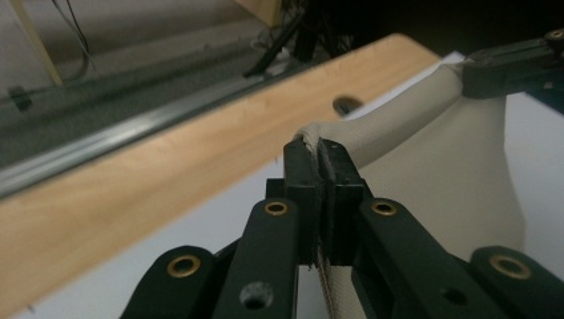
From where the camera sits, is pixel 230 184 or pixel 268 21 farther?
pixel 268 21

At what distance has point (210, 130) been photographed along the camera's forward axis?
317 mm

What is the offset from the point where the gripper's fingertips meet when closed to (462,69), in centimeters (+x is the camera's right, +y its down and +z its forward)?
(9.9, -5.6, 6.2)

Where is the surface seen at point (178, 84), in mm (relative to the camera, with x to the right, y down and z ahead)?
(-491, -359, 1372)

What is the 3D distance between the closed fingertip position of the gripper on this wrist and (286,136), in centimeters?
22.2

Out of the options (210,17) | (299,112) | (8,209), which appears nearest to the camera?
(8,209)

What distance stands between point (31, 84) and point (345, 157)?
1.602m

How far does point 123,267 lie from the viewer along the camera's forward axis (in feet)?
0.657

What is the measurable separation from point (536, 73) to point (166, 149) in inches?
11.55

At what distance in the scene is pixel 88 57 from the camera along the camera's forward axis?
1294 mm

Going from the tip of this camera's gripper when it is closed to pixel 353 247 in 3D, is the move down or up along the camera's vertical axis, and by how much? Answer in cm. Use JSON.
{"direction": "down", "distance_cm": 2.4}

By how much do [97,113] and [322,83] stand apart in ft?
3.744

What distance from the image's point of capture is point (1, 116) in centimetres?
110.8

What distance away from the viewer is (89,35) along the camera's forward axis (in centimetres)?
148.5

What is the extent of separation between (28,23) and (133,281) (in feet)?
4.382

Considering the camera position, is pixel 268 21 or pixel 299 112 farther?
pixel 268 21

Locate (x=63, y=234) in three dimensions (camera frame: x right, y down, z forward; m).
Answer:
(-0.172, 0.059, 0.225)

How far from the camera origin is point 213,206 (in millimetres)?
240

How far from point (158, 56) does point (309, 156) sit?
1598 mm

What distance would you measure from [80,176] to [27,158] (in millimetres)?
1058

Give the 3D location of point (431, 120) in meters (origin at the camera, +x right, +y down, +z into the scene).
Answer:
(0.090, -0.024, 0.173)

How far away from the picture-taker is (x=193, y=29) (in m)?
1.666

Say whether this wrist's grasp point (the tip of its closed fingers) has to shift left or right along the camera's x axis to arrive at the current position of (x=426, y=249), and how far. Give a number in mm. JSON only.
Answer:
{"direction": "right", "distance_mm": 19}

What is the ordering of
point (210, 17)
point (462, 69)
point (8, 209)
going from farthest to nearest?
1. point (210, 17)
2. point (8, 209)
3. point (462, 69)

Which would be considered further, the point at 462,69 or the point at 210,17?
the point at 210,17

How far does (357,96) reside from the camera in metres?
0.398

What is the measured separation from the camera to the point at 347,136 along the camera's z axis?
0.474ft
